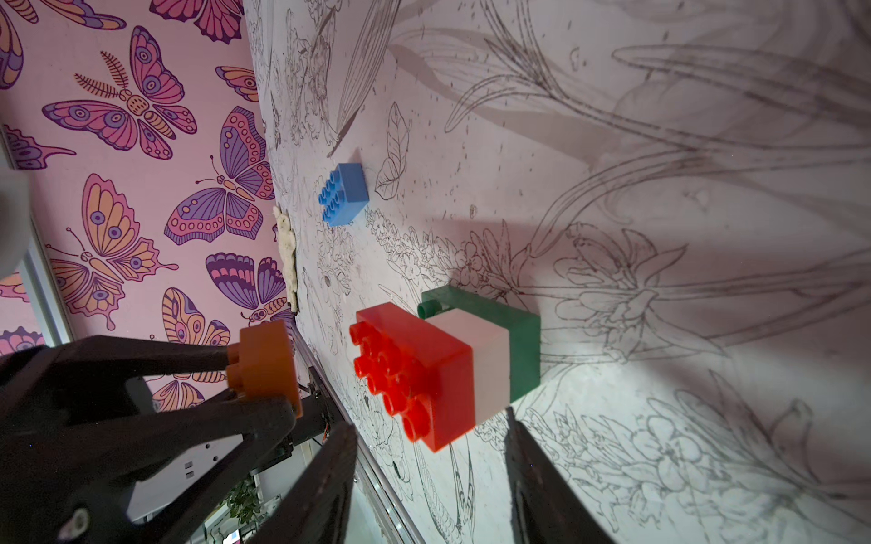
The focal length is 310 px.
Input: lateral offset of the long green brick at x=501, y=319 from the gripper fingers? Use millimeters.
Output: Something like 30 millimeters right.
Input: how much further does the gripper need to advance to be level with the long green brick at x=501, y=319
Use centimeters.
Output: Around 4.4 centimeters forward.
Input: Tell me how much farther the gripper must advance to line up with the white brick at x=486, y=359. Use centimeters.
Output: Approx. 2.4 centimeters.
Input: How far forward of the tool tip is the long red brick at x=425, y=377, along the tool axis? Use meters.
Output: I'd say 0.013 meters.
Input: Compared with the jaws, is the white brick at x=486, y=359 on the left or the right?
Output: Right, as far as I can tell.
